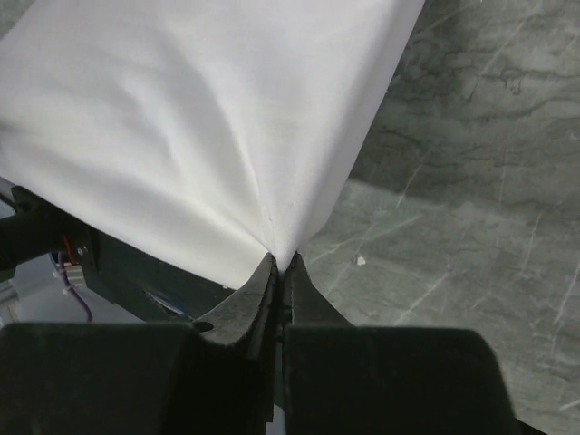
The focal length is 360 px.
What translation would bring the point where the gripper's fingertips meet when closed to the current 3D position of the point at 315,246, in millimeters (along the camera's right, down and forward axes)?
(19, 5, 116)

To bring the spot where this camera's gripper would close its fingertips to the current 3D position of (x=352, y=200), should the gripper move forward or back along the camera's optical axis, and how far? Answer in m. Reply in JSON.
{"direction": "forward", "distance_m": 0.086}

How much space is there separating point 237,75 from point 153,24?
0.071 metres

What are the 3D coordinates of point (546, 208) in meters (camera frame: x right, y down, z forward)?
(0.126, -0.003, 0.177)

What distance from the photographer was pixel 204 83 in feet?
0.649

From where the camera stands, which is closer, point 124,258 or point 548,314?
point 548,314

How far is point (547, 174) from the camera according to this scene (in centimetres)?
17.2

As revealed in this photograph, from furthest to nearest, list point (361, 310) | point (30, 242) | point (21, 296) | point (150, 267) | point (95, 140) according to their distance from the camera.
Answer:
point (21, 296), point (30, 242), point (150, 267), point (361, 310), point (95, 140)

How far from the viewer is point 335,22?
17.3cm

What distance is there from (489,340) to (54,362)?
0.794 feet

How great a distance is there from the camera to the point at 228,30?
0.195 metres

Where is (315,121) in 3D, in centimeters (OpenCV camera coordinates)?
(0.9, -4.4, 16.8)

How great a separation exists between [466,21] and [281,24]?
0.091 meters

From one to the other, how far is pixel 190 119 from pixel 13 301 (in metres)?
0.754

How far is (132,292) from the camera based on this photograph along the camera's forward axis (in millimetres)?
439

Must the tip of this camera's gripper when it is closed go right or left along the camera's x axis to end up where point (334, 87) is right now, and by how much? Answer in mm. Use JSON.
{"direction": "right", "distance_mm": 23}

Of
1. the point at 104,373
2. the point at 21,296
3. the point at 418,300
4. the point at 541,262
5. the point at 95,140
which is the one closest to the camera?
the point at 104,373

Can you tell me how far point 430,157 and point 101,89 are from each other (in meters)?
0.198

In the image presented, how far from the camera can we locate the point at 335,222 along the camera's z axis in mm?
249

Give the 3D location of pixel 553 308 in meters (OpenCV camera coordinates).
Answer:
(0.140, 0.051, 0.192)

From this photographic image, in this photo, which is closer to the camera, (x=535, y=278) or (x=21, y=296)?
(x=535, y=278)

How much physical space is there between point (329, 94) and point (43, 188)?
0.194 meters

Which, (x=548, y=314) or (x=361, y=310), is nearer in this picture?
(x=548, y=314)

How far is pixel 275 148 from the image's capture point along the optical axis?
173 millimetres

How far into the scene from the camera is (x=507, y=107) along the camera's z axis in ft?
0.564

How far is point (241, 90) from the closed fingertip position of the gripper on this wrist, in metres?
0.098

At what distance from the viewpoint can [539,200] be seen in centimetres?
17.8
